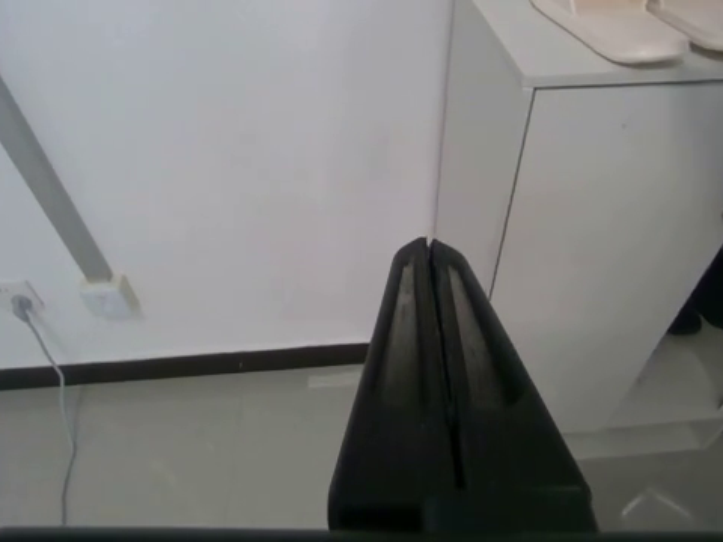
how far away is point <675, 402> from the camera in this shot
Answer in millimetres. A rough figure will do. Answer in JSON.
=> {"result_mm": 923}
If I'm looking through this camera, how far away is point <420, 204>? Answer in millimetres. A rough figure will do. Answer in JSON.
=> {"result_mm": 845}
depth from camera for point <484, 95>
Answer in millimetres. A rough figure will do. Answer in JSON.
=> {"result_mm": 527}
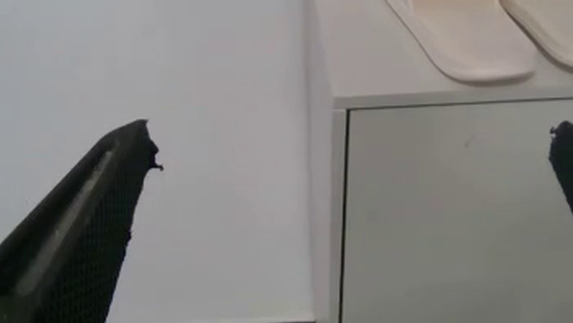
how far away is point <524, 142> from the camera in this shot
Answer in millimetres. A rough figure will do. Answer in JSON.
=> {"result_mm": 398}
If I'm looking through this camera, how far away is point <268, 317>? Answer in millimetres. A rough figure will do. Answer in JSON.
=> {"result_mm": 1038}
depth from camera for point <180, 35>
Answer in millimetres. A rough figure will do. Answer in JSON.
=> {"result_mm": 664}
